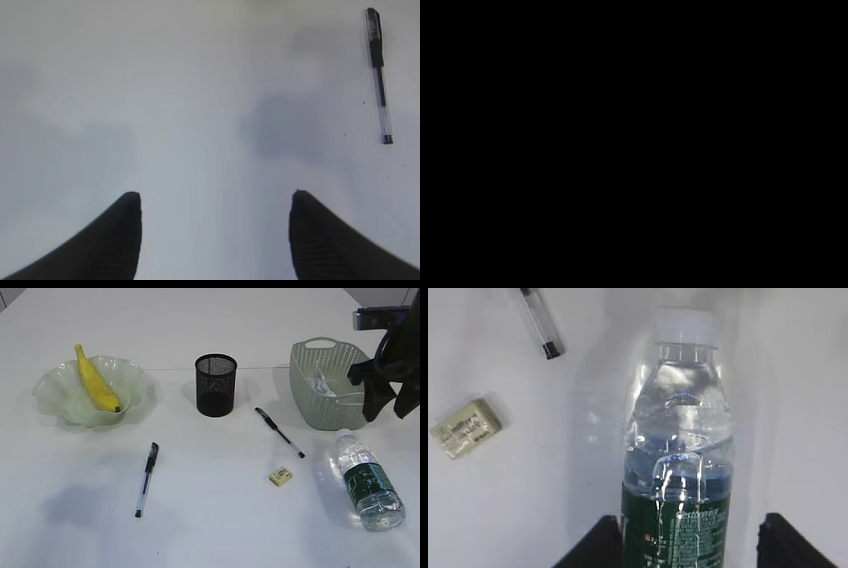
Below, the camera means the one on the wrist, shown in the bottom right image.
How wide do my fingers need to spread to hold the eraser at pixel 466,428 (cm)? Roughly is fine.
Answer:
My estimate is 2 centimetres.
